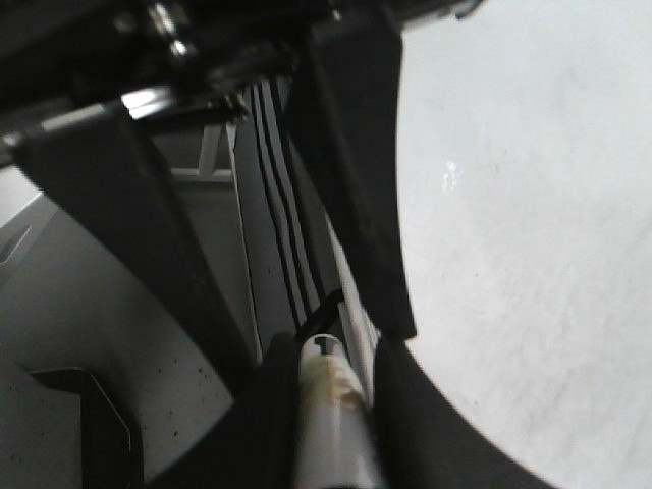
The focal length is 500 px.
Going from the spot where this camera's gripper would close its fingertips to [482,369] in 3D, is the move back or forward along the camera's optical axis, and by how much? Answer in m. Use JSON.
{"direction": "forward", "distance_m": 0.150}

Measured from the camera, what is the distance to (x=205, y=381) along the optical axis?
1.115 m

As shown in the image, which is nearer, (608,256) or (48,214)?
(608,256)

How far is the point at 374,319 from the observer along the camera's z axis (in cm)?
12.4

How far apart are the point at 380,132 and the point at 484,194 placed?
20.7 cm

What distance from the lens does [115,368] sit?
1082 millimetres

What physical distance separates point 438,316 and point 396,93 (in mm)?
203

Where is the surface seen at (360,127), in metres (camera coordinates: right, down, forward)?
(0.006, -0.022, 0.105)

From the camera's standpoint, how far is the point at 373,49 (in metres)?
0.103

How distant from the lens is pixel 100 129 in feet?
0.295

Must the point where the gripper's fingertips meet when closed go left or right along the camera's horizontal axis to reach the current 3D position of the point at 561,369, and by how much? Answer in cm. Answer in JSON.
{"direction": "right", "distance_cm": 11.4}

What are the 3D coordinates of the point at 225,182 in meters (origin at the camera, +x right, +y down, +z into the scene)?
(-0.273, -0.133, 1.300)

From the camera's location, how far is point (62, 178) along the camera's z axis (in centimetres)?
9.0

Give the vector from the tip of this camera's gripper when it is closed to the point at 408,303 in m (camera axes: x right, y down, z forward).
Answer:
(0.017, -0.016, -0.002)

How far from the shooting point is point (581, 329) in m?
0.250

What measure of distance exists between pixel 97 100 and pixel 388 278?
6.9cm

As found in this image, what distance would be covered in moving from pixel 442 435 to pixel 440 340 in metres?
0.218

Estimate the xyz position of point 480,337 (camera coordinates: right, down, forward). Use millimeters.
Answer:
(82, 57, 273)

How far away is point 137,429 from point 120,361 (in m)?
0.152

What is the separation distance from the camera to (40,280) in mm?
1142

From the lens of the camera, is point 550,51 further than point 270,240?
No

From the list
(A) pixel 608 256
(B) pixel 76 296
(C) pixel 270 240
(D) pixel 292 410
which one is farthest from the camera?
(B) pixel 76 296

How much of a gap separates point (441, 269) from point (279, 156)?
323 millimetres

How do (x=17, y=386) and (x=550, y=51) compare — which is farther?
(x=17, y=386)

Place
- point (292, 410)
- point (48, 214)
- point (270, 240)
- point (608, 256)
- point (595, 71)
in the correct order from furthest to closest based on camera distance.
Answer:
point (270, 240) → point (48, 214) → point (595, 71) → point (608, 256) → point (292, 410)

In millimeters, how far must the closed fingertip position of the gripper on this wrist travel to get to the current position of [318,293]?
358

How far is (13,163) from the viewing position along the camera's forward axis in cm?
9.5
